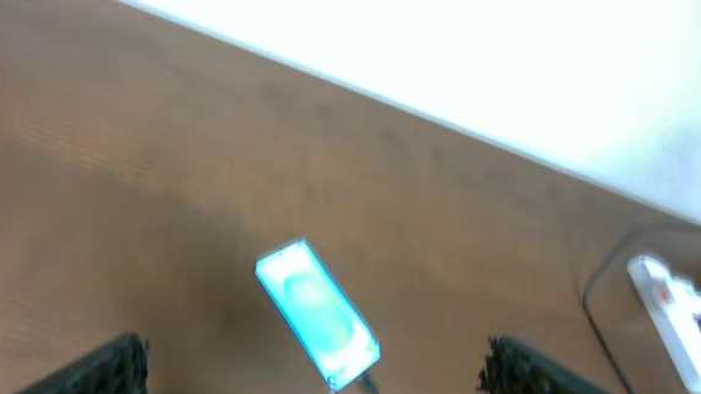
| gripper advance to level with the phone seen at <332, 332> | 230 mm |
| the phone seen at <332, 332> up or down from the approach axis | down |
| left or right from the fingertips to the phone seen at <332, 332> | right |
